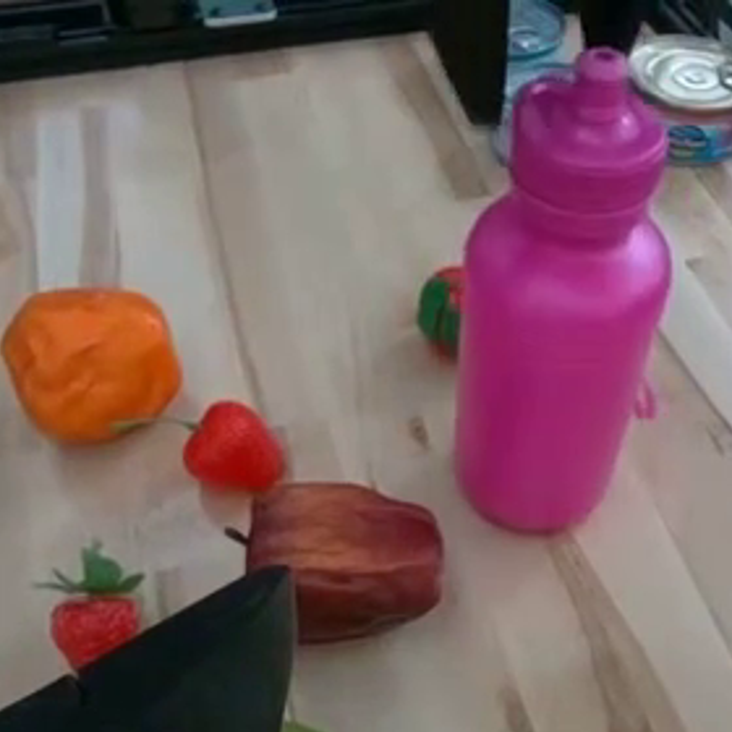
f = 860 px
**Question:** Please work out how wide the bottle is. [inches] Format: JSON
**Answer:** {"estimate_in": 2.7}

